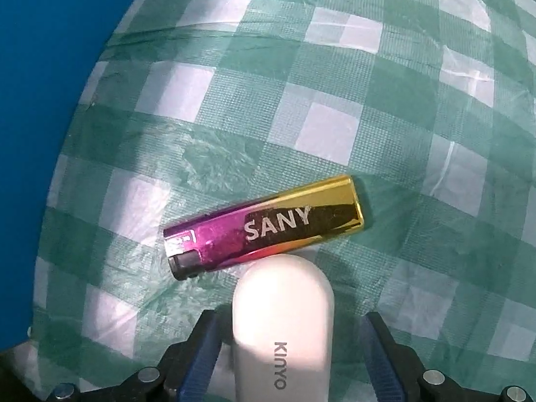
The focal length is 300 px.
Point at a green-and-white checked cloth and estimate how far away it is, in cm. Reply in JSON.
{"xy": [272, 61], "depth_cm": 11.9}
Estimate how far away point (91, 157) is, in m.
0.124
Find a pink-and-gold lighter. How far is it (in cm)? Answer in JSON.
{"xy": [301, 216], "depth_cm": 11.0}
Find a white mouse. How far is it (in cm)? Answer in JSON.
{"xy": [282, 300], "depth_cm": 9.7}
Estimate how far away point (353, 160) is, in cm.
12.0
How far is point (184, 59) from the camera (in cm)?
12.1
